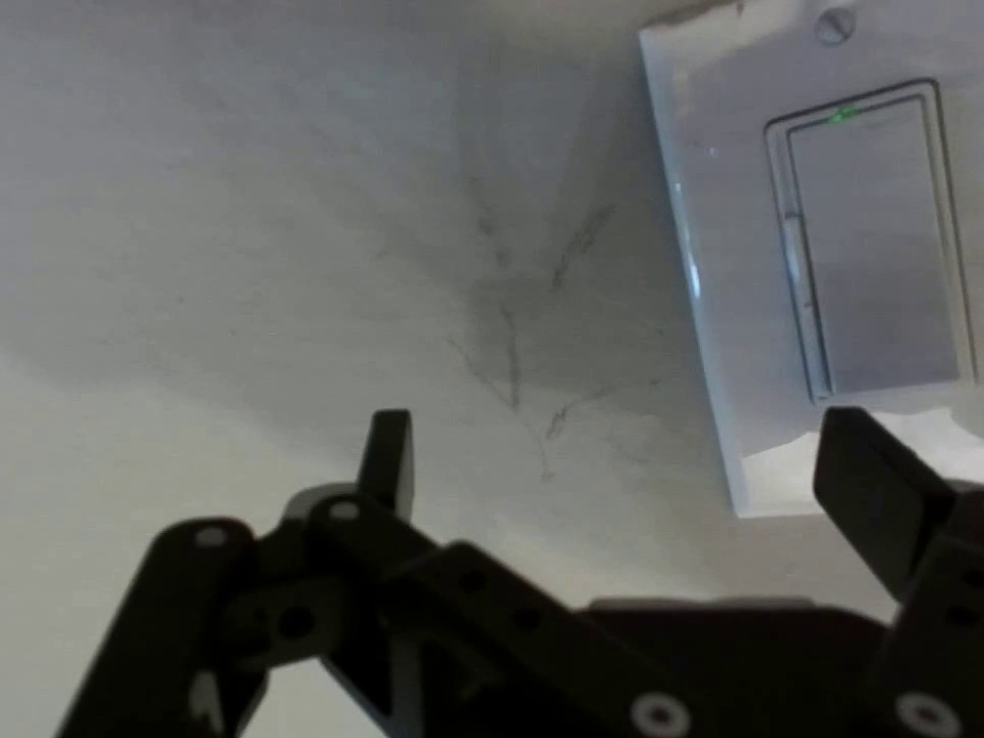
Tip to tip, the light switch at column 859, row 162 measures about 0.064 meters.
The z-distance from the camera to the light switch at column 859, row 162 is 0.162 meters.
